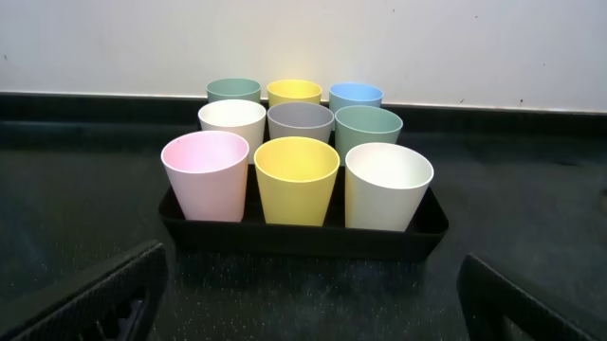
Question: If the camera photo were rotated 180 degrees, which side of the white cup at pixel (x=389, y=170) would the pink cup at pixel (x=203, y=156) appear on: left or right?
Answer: Right.

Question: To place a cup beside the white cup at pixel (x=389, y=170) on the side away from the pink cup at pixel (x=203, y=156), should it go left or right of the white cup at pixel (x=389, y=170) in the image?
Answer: Right.

